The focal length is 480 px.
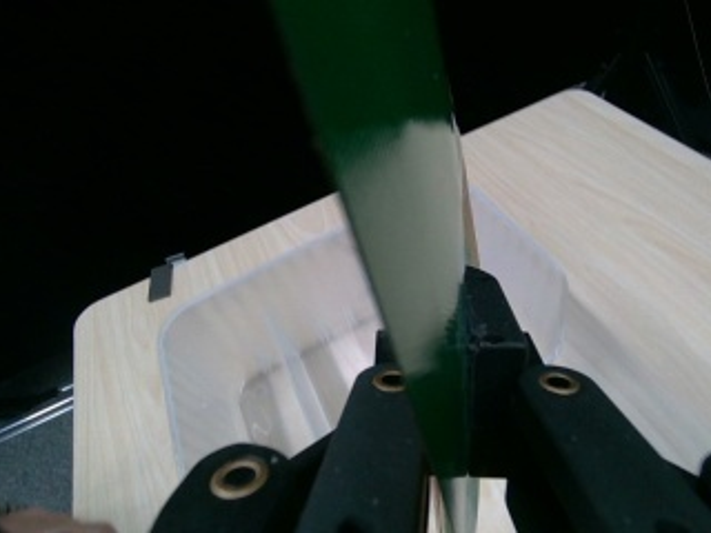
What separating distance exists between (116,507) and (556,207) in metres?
0.43

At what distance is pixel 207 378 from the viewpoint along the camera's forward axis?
35.1 cm

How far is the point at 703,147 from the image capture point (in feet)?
4.21

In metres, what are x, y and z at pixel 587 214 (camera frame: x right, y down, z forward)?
(0.211, -0.047, 0.420)

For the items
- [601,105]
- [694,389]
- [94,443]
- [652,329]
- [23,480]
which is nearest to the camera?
[694,389]

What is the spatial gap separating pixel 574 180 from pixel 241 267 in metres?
0.34

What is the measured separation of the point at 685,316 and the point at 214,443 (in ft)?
1.11

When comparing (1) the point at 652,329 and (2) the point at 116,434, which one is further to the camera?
(2) the point at 116,434

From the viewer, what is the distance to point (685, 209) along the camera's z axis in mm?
396

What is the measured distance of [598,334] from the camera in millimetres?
341

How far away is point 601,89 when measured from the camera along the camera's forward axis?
50.45 inches

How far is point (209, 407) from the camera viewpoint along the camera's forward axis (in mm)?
334

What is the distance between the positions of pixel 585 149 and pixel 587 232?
4.72 inches

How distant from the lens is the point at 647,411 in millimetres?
297

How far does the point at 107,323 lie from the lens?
476 mm

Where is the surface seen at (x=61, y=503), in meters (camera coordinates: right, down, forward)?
(-0.628, 0.508, 1.092)

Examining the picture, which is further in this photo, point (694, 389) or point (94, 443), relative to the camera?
point (94, 443)
